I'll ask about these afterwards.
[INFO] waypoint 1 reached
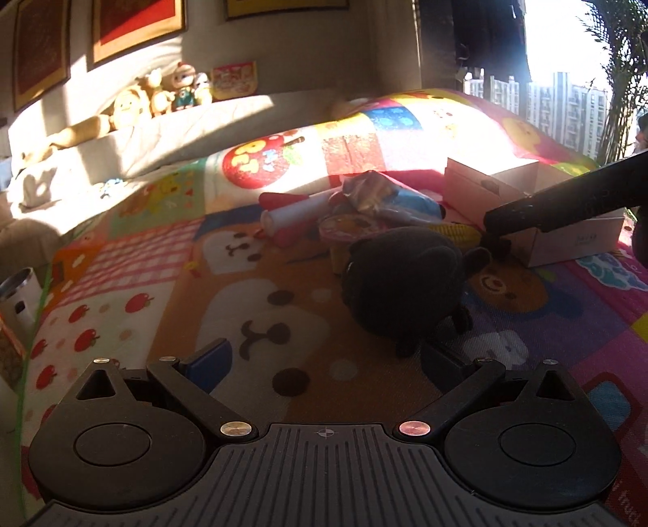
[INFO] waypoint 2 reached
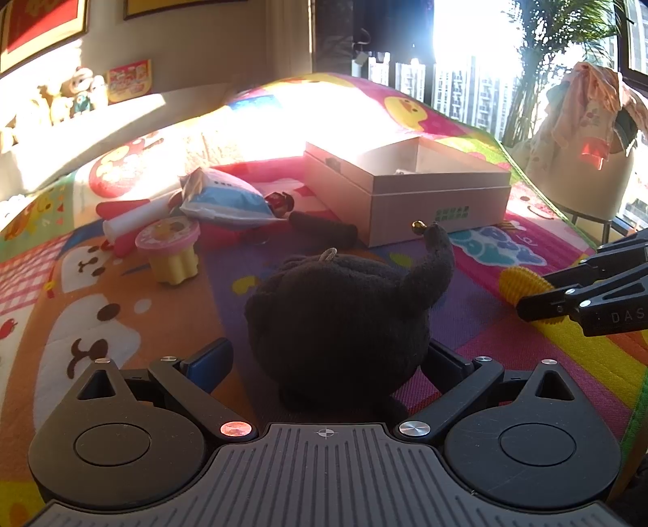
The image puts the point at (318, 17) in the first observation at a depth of 48.5 in.
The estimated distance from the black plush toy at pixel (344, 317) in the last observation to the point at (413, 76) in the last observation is 136.0 in.
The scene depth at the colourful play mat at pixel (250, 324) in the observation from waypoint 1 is 8.5 in.
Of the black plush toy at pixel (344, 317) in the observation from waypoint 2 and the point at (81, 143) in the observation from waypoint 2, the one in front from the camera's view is the black plush toy at pixel (344, 317) in the observation from waypoint 2.
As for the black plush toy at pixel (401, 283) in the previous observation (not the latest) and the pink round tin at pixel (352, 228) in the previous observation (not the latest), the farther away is the pink round tin.
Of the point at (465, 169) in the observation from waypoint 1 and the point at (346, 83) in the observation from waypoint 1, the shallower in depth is the point at (465, 169) in the observation from waypoint 1.
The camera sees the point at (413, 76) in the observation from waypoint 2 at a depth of 106.4 in.
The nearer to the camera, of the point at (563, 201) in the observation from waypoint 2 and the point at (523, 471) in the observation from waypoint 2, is the point at (523, 471) in the observation from waypoint 2.
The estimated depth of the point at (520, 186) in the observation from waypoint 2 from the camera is 17.4 in.
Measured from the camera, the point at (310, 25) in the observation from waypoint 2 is 36.7 in away.
